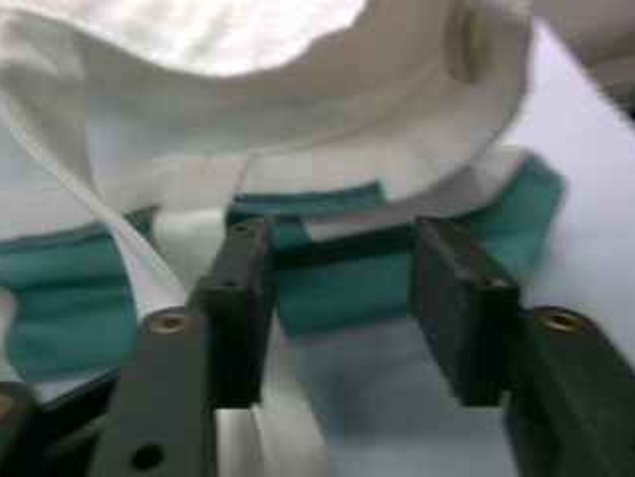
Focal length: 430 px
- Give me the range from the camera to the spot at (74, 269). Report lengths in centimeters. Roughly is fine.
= 17
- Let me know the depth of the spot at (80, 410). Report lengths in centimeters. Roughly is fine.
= 6
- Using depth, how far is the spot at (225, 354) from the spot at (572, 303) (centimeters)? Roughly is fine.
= 13
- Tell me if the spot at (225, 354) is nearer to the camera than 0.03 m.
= nope
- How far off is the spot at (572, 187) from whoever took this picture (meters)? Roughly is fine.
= 0.20
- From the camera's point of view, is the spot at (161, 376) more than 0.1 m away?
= nope
